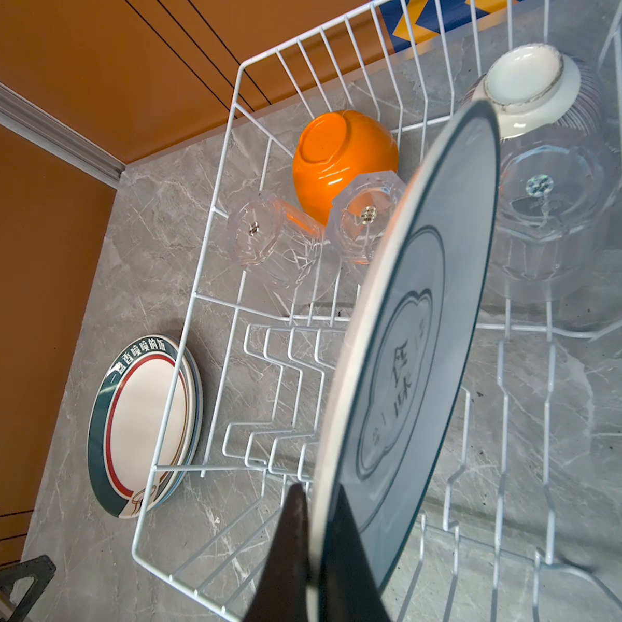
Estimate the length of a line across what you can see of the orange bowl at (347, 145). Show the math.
True span ≈ 9.9 cm
Edges: (296, 190), (381, 125)
Apparent span = √((381 − 296)² + (190 − 125)²) = 107 px
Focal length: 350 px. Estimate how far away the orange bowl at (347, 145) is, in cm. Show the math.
Depth = focal length × true span ÷ apparent span = 350 × 9.9 ÷ 107 = 32.4 cm
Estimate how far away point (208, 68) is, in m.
0.509
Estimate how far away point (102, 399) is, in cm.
48.6
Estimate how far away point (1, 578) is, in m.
0.274
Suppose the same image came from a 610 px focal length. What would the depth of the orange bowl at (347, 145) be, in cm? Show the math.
Depth = focal length × true span ÷ apparent span = 610 × 9.9 ÷ 107 = 56.4 cm
